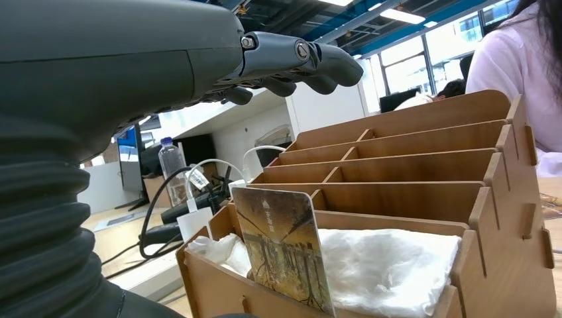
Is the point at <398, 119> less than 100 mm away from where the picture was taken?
no
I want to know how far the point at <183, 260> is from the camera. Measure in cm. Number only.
23.5
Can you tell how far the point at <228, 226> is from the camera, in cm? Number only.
26.6
